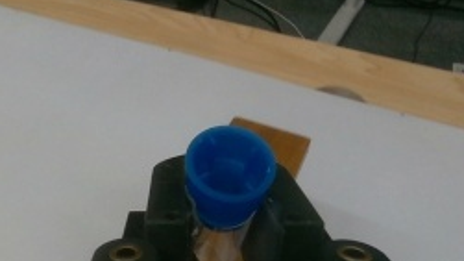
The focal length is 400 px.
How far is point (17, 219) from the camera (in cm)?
25.7
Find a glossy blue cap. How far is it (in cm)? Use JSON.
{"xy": [230, 158], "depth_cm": 9.0}
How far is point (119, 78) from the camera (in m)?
0.346
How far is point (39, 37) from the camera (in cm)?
39.9
